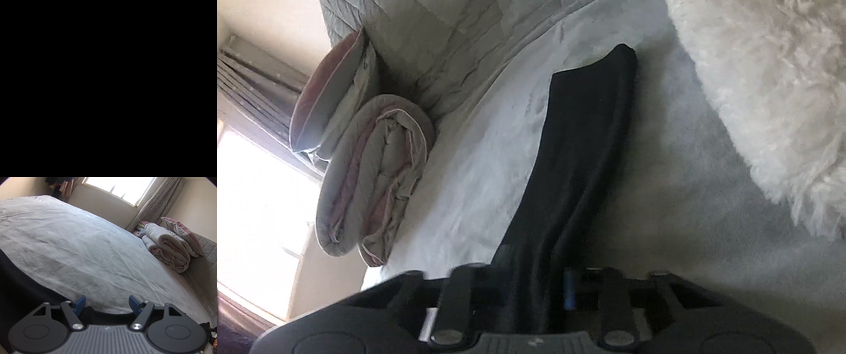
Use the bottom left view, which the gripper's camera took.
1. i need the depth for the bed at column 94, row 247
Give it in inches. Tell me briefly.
12.9 in, roughly.
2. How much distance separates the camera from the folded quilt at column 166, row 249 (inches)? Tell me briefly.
I'd estimate 30.3 in.
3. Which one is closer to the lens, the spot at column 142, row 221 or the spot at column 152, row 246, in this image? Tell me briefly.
the spot at column 152, row 246
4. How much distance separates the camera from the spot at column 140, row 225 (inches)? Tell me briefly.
It's 68.4 in away.
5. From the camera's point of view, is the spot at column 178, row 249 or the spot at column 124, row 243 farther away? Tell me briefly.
The farther one is the spot at column 178, row 249.
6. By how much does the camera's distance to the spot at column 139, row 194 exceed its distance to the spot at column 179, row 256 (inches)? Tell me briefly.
By about 36.0 in.
